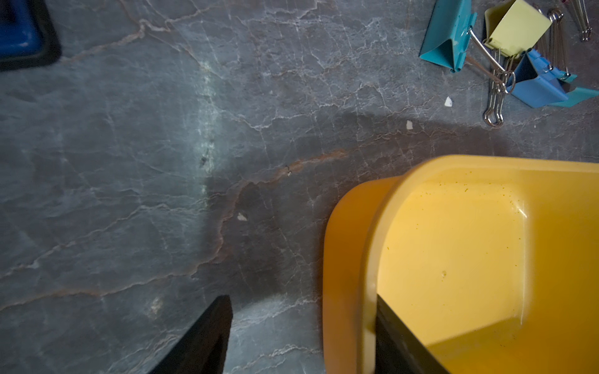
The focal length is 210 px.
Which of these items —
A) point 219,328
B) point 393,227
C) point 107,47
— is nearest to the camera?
point 219,328

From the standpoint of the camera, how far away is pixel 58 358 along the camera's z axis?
0.10 m

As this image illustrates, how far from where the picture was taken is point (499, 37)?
190 mm

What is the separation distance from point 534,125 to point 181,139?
335 millimetres

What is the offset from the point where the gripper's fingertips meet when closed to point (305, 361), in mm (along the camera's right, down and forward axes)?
(6, 60, 45)

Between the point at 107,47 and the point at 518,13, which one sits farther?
the point at 518,13

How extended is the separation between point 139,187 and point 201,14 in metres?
0.10

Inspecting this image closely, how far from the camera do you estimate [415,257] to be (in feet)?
0.53

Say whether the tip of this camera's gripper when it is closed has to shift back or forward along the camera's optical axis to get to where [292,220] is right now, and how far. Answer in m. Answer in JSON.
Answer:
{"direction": "forward", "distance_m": 0.043}

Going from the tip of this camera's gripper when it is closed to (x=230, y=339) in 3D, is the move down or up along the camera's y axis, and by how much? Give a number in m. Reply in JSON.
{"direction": "down", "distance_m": 0.036}

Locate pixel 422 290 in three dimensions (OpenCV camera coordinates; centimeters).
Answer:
(9.9, 7.8, 16.5)

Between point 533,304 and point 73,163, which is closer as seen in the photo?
point 73,163

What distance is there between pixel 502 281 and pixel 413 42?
0.22 metres

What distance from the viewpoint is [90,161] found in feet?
0.34

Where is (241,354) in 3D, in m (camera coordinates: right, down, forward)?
(-0.034, 0.097, 0.127)

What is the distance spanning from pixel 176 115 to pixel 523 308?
0.34m

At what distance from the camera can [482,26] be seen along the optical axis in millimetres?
197

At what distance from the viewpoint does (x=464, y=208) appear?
180mm

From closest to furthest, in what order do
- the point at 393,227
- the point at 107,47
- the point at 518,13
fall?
the point at 107,47 → the point at 393,227 → the point at 518,13

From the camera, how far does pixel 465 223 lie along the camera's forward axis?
180mm

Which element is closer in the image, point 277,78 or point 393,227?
point 277,78

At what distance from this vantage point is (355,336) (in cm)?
8.1

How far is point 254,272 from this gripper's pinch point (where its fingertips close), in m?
0.04

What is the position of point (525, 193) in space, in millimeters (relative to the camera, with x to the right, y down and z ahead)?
(215, 7, 196)

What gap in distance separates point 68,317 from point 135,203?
0.06m

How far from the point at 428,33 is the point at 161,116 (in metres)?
0.21

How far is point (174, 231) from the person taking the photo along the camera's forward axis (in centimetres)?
11.6
